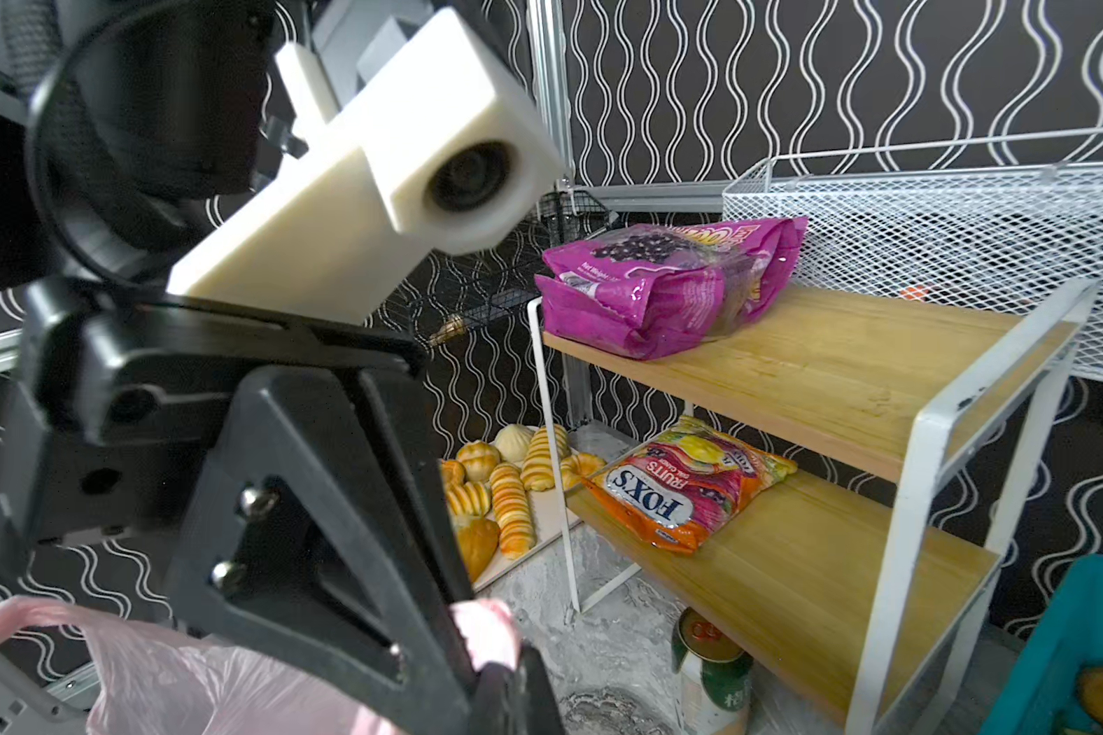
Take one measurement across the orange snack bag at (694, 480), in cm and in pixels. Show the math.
True span ≈ 10.8 cm
Opposite edges: (658, 435), (727, 521)
Span in the image = sqrt((727 - 658)^2 + (521 - 435)^2) = 110 px
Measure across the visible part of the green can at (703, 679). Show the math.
True span ≈ 5.5 cm
Opposite edges: (677, 679), (749, 679)
Span in the image = 749 - 677 = 72 px
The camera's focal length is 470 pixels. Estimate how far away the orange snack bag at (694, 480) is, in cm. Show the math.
Depth = focal length * true span / span in the image = 470 * 10.8 / 110 = 46.1 cm
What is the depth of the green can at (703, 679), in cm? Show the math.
Depth = focal length * true span / span in the image = 470 * 5.5 / 72 = 35.9 cm
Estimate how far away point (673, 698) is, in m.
0.46
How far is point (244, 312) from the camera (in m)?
0.11
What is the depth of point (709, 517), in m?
0.40
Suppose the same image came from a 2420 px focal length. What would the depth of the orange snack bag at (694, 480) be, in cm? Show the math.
Depth = focal length * true span / span in the image = 2420 * 10.8 / 110 = 237.6 cm
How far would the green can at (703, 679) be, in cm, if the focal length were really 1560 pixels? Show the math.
Depth = focal length * true span / span in the image = 1560 * 5.5 / 72 = 119.2 cm
